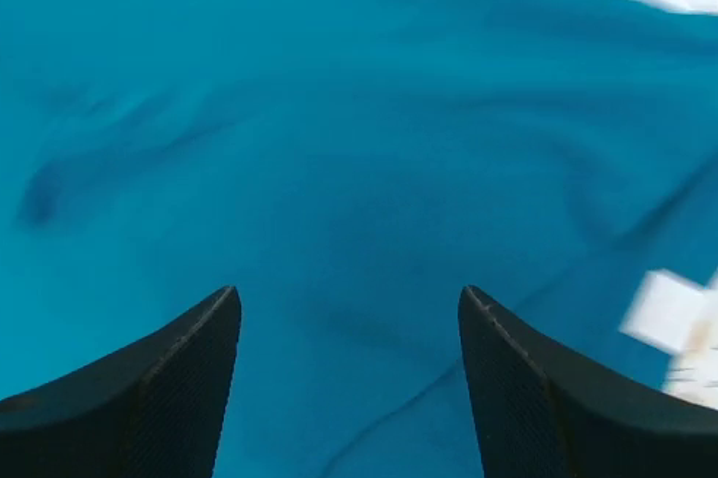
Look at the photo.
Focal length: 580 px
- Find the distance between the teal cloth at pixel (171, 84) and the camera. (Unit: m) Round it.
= 0.23
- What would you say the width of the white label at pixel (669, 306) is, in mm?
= 24
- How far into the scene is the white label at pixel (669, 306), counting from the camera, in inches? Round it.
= 9
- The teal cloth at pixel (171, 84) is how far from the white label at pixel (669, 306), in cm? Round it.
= 21
